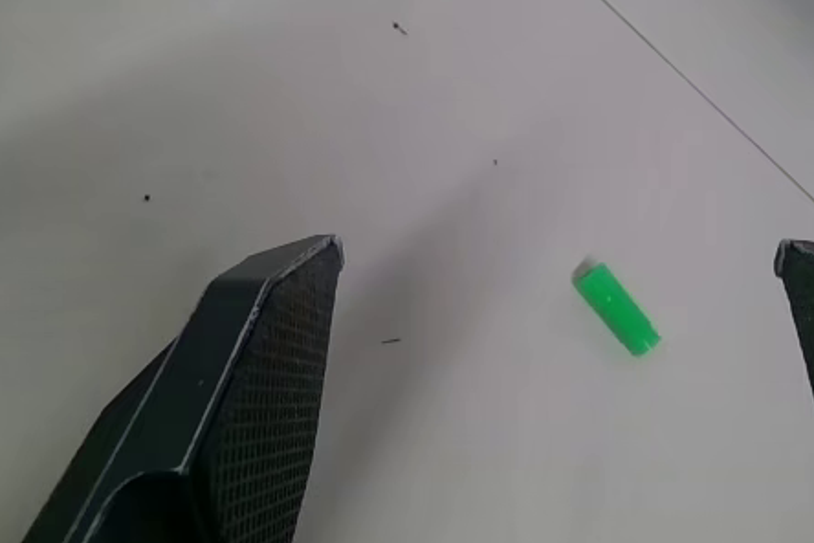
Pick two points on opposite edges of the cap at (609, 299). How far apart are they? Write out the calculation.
Actual size ≈ 3.4 cm
Edge pixels: (580, 265), (651, 348)
Apparent size = √((651 - 580)² + (348 - 265)²) = 109 px
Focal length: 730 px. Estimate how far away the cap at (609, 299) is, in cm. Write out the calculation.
Depth = focal length × actual size / apparent size = 730 × 3.4 / 109 = 22.8 cm
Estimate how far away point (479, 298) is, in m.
0.21
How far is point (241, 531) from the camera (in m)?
0.07
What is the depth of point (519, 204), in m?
0.23
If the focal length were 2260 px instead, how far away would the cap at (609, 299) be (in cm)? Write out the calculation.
Depth = focal length × actual size / apparent size = 2260 × 3.4 / 109 = 70.5 cm
